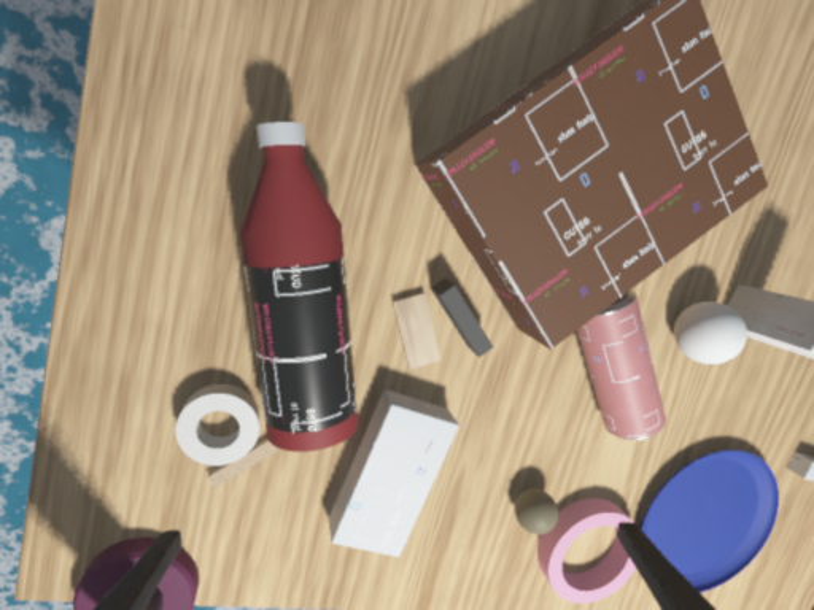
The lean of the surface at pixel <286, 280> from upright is 79°.
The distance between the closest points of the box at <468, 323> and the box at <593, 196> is 1.1 in.
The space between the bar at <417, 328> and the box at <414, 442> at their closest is 1.0 in.
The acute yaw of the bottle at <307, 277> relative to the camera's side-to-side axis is 87°.
